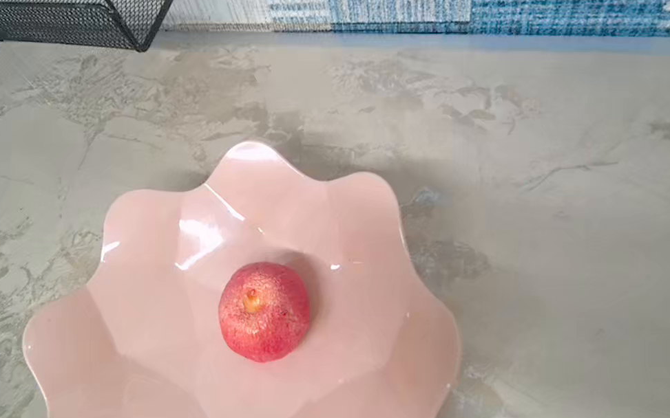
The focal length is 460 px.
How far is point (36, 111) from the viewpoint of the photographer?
493 millimetres

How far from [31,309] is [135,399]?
15.2 centimetres

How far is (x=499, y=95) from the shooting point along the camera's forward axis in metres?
0.38

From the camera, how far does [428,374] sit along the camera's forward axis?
22.8 cm

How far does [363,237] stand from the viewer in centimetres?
28.5

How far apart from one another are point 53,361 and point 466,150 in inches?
12.27

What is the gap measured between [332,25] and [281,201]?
0.24 meters

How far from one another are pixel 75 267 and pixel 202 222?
14.1cm

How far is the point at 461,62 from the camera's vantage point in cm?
40.5

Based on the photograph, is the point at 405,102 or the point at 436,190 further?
the point at 405,102

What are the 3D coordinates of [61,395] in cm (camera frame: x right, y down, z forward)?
(-16.6, 10.6, 26.1)

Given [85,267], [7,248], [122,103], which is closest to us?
[85,267]

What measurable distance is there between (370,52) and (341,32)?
2.60 inches

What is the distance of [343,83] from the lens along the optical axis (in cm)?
42.0

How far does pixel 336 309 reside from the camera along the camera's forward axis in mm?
293

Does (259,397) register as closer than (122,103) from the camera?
Yes

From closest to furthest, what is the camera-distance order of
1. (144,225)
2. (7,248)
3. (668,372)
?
(668,372) < (144,225) < (7,248)

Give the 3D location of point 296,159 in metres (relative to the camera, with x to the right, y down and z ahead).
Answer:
(-0.034, -0.038, 0.386)

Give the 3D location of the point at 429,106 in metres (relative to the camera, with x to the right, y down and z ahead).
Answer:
(0.073, -0.076, 0.388)

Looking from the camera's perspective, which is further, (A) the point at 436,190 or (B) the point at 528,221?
(A) the point at 436,190

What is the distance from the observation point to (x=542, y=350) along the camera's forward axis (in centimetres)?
27.7

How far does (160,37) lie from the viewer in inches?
20.28

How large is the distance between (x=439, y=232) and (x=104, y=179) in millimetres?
305
